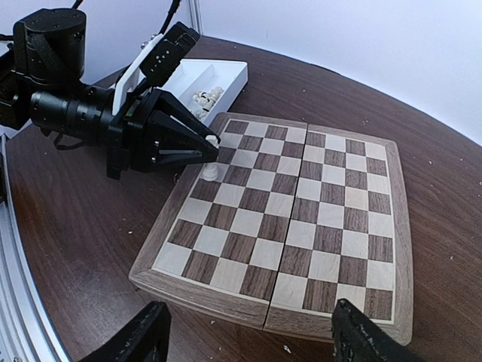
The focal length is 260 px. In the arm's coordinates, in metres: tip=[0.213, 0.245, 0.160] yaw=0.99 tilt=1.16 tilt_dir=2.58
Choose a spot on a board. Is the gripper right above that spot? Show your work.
Board: at (298, 228)
Spot straight below the gripper: (256, 348)
Offset right in the image ≈ 0.048 m
Offset up in the image ≈ 0.116 m
Image right, in the arm's axes = (cos(yaw), sin(yaw)) = (cos(0.99), sin(0.99)) = (0.549, 0.836)
Image up, in the arm's axes = (-sin(yaw), cos(yaw)) = (-0.836, 0.549)
Move = offset right × image right + offset up × image up = 0.048 × (0.549, 0.836) + 0.116 × (-0.836, 0.549) = (-0.071, 0.104) m
Goal = tip + move = (0.213, 0.245) + (-0.071, 0.104) = (0.142, 0.349) m
Distance to move = √((-0.071)² + 0.104²) = 0.126 m
Lined up (within 0.02 m)? 0.126 ≥ 0.02, so no
